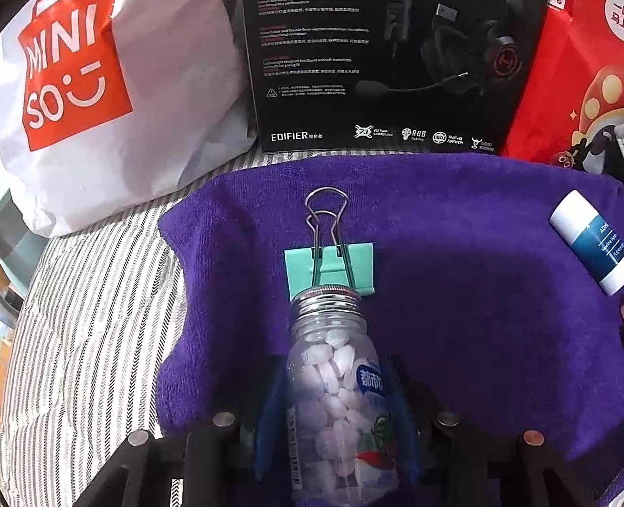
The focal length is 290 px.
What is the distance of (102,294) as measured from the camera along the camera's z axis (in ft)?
0.528

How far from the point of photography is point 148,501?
0.141 feet

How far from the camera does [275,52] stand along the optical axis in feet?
0.533

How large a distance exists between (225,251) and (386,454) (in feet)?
0.354

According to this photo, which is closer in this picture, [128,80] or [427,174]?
[128,80]

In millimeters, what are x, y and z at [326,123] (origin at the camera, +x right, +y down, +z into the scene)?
(9, -99, 208)

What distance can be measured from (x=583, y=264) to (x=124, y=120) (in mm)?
308

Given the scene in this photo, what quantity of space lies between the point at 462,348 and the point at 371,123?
17.0 cm

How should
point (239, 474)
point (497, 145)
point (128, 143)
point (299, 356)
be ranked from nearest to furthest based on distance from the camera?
point (239, 474) < point (299, 356) < point (128, 143) < point (497, 145)

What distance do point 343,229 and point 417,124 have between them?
0.380 ft

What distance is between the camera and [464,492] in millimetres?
40

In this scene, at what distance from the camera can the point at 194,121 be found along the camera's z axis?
6.75 inches

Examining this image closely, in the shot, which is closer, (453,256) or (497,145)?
(453,256)

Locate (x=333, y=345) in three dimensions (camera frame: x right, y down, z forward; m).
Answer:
(0.007, 0.030, 0.093)

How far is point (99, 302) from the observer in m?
0.158

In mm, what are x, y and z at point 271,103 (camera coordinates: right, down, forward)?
(-31, -110, 195)

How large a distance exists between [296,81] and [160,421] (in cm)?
20.7

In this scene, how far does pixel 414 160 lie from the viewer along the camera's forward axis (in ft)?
0.525

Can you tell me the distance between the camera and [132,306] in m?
0.155

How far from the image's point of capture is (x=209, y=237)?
0.435ft

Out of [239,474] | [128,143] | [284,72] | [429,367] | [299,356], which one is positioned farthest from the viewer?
[284,72]

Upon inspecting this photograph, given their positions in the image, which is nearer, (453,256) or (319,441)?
(319,441)

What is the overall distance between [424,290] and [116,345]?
0.177m
